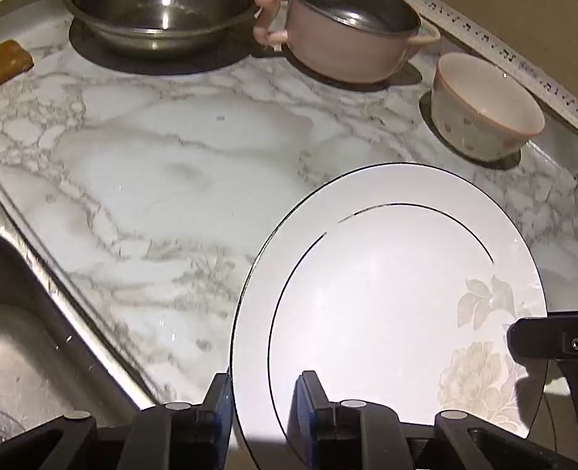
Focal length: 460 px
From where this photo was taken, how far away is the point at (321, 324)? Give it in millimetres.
It's about 167 mm away.

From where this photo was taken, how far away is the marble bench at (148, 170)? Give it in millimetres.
It's about 307 mm away.

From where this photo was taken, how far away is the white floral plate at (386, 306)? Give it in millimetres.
It's about 177 mm away.

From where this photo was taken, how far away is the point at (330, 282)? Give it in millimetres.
It's about 170 mm away.

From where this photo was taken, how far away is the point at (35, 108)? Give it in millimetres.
It's about 322 mm away.

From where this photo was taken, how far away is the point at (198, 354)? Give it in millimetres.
It's about 240 mm away.

